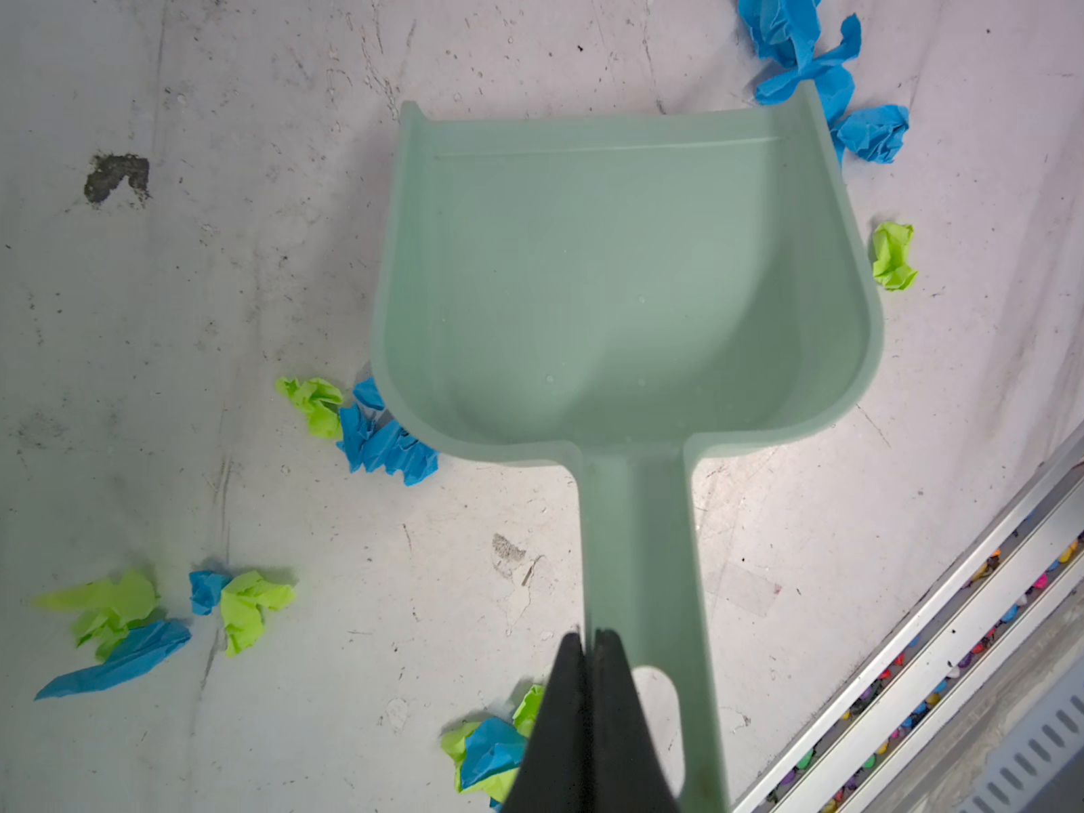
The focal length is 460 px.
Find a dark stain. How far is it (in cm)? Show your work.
Pixel: (114, 167)
Opposite edges: (86, 180), (147, 179)
Size in pixels = √((147 − 86)² + (180 − 179)²) = 61 px
Physical size ≈ 2.8 cm
Depth = focal length × physical size ÷ size in pixels = 460 × 2.8 ÷ 61 = 21.1 cm
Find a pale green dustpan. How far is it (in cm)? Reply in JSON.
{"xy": [629, 311], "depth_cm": 15.6}
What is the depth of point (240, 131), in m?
0.212
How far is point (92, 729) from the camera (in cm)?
24.0
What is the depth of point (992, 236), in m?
0.230
